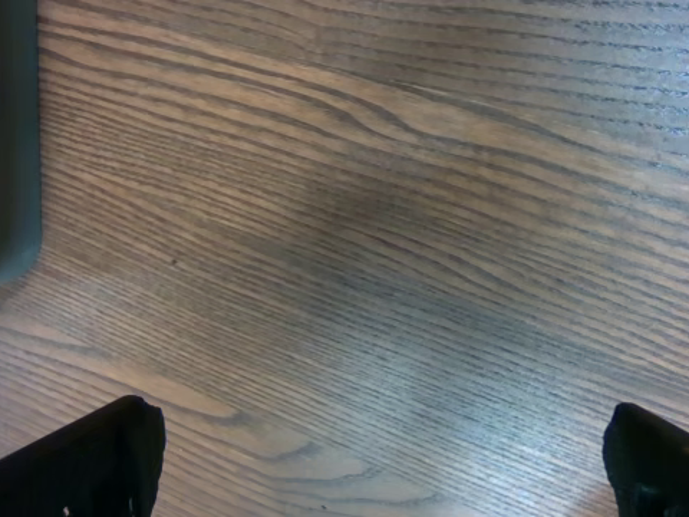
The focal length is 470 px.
[request] Work out how far pixel [115, 435] is from the camera's viewpoint.
[reply] Depth: 8.6 cm.
[request] What depth would a depth sensor at the camera report for pixel [2, 71]?
[reply] About 20.6 cm.
[request] Give me the depth of pixel [68, 59].
[reply] Roughly 21.4 cm from the viewpoint.
[request] Camera-wise, pixel [116, 78] or pixel [648, 305], which is closer?
[reply] Pixel [648, 305].
[request] How far off is pixel [348, 280] from whoever took this picture?
[reply] It's about 19.3 cm away.
[request] Work out how far pixel [131, 319] is from the camera's viewpoint.
[reply] 24.3 cm from the camera.
[request] Please compute the straight-line distance between pixel [115, 435] and pixel [68, 59].
[reply] Around 19.3 cm.
